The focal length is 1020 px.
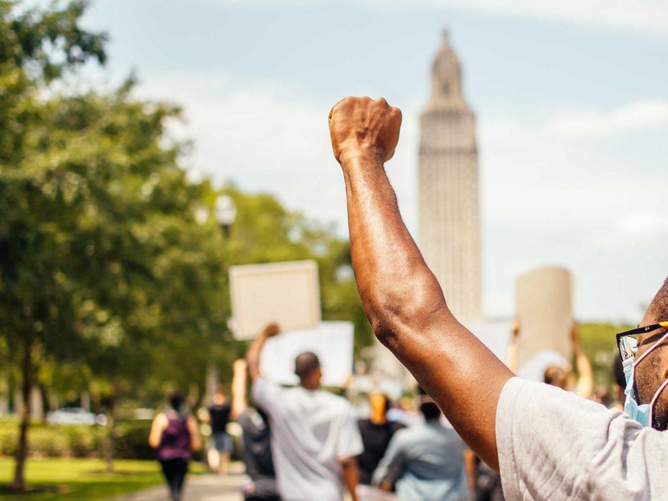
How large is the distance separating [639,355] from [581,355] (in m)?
5.31

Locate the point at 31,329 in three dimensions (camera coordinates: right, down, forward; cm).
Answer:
(-484, 127, 1649)

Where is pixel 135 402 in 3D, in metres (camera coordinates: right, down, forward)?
(-15.23, 11.68, 78.76)

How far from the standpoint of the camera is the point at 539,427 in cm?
155

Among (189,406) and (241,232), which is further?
(241,232)

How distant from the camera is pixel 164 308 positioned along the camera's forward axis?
2427 cm

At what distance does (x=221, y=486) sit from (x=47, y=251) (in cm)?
823

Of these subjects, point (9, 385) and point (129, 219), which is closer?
point (129, 219)

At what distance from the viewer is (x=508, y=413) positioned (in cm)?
158

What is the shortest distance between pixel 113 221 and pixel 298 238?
141ft

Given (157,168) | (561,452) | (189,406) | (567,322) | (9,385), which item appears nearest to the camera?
(561,452)

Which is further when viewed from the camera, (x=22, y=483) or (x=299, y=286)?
(x=22, y=483)

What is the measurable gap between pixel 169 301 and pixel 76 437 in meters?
5.39

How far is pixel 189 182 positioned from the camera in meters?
25.0

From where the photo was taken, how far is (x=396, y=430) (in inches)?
384

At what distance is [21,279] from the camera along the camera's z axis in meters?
10.8

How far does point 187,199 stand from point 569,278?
649 inches

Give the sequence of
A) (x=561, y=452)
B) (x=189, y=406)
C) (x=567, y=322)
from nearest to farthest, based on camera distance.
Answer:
(x=561, y=452)
(x=567, y=322)
(x=189, y=406)

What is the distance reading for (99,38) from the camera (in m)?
10.7

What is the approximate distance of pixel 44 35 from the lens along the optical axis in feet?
33.7

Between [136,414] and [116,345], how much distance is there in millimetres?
54849

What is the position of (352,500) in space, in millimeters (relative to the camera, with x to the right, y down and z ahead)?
(124, 1696, 6960)

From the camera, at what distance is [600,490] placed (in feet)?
4.92
